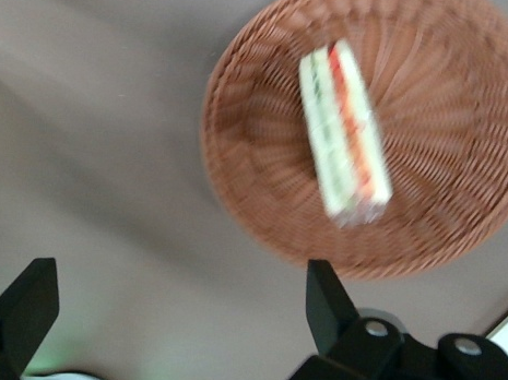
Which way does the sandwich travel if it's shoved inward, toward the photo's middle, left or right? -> left
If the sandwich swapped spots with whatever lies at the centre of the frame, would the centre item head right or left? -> right
